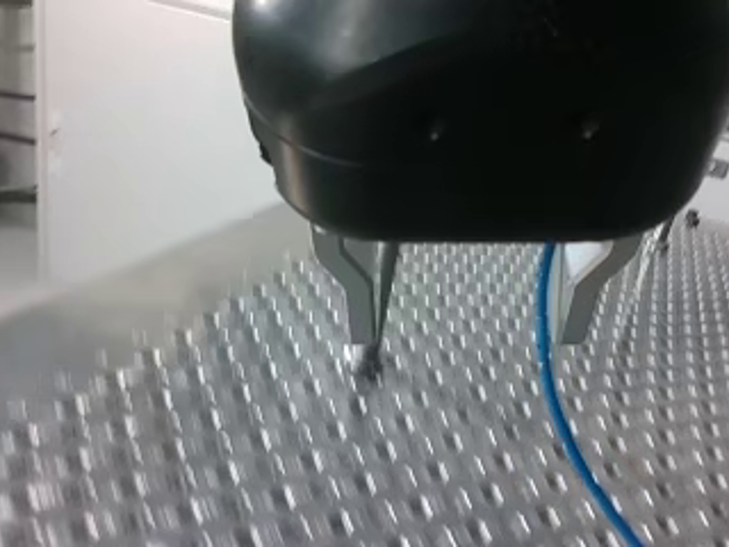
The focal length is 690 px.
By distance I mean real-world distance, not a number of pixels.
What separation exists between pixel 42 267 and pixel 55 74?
1.510 feet

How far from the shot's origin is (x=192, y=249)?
1.249 feet

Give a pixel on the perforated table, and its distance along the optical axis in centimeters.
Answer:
(725,436), 29.5 centimeters

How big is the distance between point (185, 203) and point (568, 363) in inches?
49.36

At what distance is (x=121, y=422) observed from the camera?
240 millimetres

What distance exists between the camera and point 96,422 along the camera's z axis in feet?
0.78

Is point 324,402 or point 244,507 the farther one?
point 324,402

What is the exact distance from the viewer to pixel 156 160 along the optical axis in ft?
4.86

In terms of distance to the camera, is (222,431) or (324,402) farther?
(324,402)

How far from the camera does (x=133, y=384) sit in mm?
261

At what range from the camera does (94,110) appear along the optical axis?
1.51 metres

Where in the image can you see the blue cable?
(550, 377)

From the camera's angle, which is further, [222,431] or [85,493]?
[222,431]

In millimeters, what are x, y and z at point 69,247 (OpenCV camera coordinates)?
(-671, -59, 1645)

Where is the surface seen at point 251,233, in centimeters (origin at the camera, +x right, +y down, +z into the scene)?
(-6.6, -2.3, 41.7)

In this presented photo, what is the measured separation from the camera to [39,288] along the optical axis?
167.4 centimetres

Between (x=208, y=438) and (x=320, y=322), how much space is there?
0.331ft

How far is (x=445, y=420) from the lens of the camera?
272 millimetres

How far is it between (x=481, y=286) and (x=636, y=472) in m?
0.17
